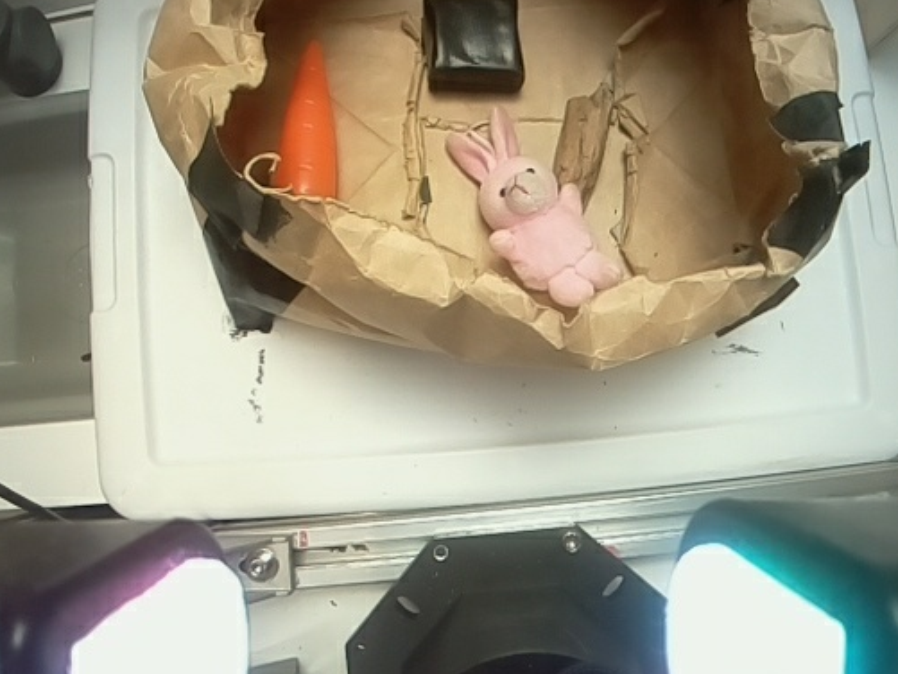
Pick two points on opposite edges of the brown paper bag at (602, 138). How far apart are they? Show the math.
Real span ≈ 22.7 cm
Edge pixels: (162, 138), (841, 138)
Span in pixels = 841 - 162 = 679 px
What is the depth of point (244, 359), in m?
0.291
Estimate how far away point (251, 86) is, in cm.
20.0
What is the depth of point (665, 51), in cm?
30.0
